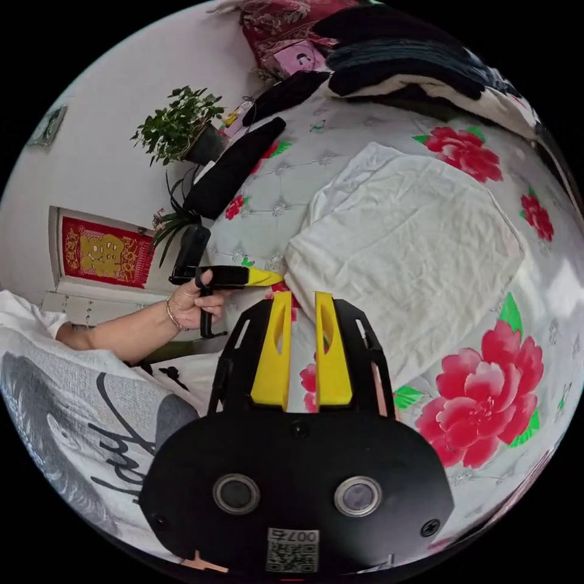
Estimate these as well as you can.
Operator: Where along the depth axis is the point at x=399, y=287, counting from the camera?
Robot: 16.5 cm, roughly.
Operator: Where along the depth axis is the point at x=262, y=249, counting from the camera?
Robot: 31.6 cm, roughly.
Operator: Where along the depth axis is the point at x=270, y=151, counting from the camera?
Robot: 36.6 cm, roughly.
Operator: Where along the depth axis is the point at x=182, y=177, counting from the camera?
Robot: 81.7 cm, roughly.
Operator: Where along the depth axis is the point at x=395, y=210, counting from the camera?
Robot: 17.1 cm, roughly.
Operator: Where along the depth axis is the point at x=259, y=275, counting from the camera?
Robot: 23.5 cm, roughly.
